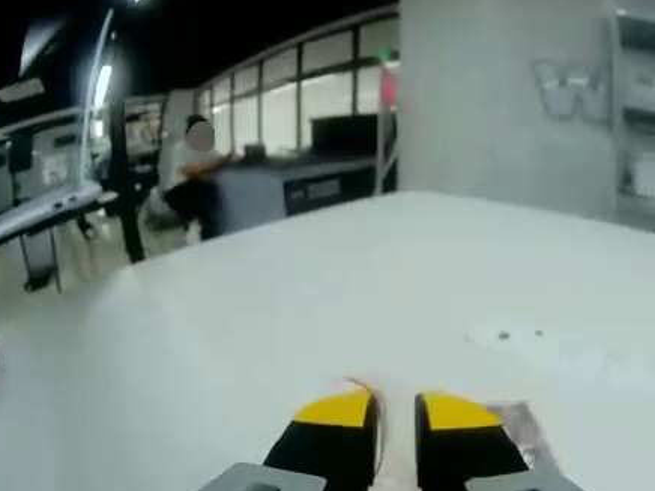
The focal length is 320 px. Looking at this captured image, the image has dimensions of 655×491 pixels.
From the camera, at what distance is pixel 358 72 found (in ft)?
10.631

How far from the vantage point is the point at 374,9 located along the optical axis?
266.0 cm

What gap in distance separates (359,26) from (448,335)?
12.485 feet

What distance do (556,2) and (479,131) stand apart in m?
1.313

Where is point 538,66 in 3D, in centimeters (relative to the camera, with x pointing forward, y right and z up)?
(168.9, 147.6, 134.7)

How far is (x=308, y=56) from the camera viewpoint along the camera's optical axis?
362.6cm

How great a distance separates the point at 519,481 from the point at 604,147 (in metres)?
1.182

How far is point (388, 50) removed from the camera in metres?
2.906

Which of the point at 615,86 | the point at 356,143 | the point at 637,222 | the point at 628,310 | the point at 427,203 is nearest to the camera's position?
the point at 628,310

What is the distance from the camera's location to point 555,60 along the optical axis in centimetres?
159.0

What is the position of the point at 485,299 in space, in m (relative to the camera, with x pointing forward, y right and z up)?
(0.301, 0.164, -0.058)

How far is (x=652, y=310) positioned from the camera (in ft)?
0.699

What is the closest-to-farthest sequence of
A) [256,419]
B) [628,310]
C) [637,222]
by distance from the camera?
[256,419], [628,310], [637,222]

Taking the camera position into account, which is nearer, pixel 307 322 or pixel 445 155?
pixel 307 322

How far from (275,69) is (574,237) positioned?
4.535m

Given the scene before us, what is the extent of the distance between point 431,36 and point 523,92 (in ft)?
2.837

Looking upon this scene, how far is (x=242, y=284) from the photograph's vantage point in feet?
1.223

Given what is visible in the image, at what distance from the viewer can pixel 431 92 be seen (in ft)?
7.326

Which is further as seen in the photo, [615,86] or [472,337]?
[615,86]

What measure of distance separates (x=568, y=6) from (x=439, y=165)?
1761 millimetres

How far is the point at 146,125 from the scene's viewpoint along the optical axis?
396.4 centimetres

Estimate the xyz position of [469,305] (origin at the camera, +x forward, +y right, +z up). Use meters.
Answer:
(0.294, 0.141, -0.061)

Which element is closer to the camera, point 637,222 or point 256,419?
point 256,419
